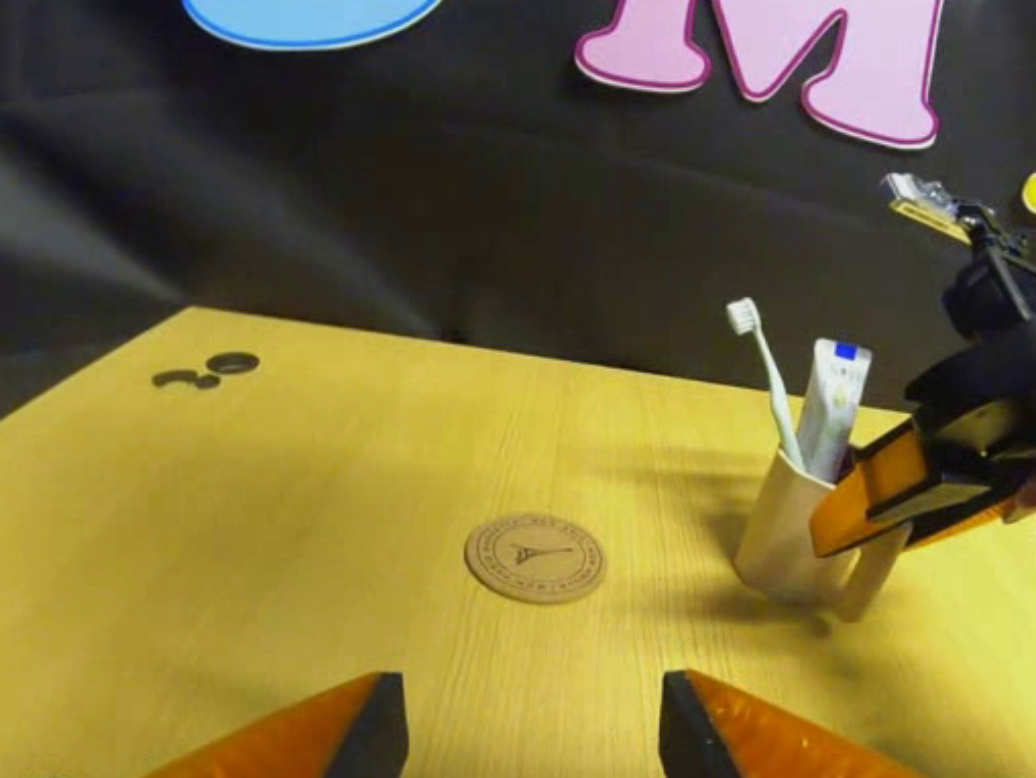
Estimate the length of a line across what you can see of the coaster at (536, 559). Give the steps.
True size ≈ 8.8 cm
Edges: (465, 560), (605, 560)
Size in pixels = 605 - 465 = 140 px
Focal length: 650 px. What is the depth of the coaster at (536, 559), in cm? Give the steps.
Distance from the camera = focal length · true size / size in pixels = 650 · 8.8 / 140 = 40.9 cm
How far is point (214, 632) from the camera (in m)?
0.288
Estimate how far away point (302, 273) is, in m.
0.664
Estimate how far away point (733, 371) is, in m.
0.706
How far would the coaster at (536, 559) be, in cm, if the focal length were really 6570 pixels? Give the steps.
Distance from the camera = focal length · true size / size in pixels = 6570 · 8.8 / 140 = 413.0 cm
